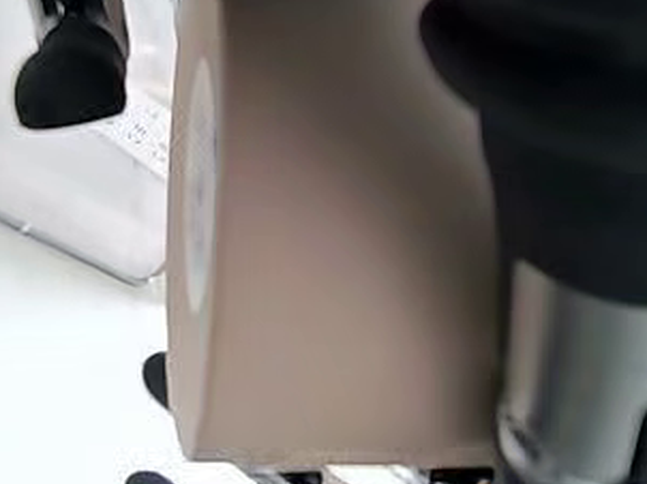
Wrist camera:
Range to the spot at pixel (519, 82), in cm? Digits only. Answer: 5.8
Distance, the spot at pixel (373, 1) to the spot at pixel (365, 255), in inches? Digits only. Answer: 1.4
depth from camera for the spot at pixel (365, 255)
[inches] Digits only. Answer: 3.3
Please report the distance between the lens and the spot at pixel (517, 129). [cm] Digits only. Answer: 6.1
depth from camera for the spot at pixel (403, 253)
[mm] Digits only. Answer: 85
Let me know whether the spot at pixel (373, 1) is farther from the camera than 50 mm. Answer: yes
